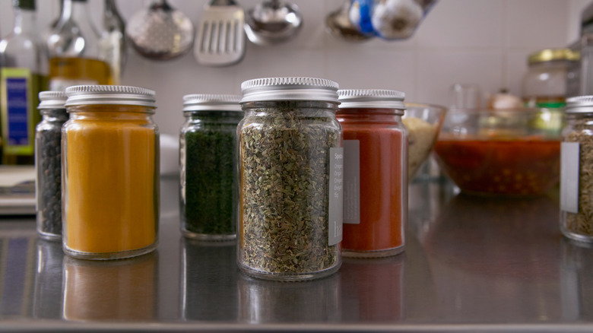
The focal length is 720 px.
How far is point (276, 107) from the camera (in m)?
0.358
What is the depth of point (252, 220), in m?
0.361
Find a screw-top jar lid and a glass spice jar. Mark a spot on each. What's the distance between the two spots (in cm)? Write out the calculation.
Screw-top jar lid: pixel (290, 89), depth ≈ 35.3 cm
Glass spice jar: pixel (290, 179), depth ≈ 35.2 cm
Difference in the image plane ≈ 4.4 cm
Depth difference = 35.3 - 35.2 = 0.1 cm
Straight-line distance = √(difference in the image plane² + depth difference²) = √(4.4² + 0.1²) = 4.4 cm
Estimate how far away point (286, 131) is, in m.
0.351
